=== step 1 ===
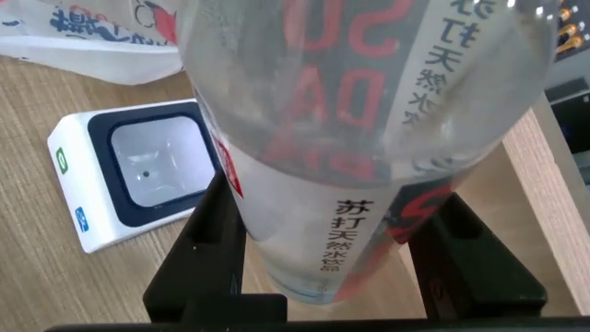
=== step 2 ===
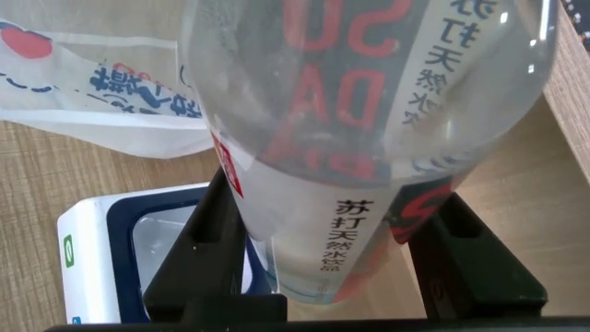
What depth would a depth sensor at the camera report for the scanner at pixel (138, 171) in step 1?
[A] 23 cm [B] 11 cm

[A]

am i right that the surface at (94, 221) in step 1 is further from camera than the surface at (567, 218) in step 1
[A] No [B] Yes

[B]

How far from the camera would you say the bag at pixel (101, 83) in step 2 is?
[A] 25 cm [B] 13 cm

[A]

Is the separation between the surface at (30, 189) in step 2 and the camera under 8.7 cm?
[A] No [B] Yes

[A]

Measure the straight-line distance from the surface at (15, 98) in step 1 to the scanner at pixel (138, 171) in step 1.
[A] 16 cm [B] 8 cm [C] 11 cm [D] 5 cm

[C]

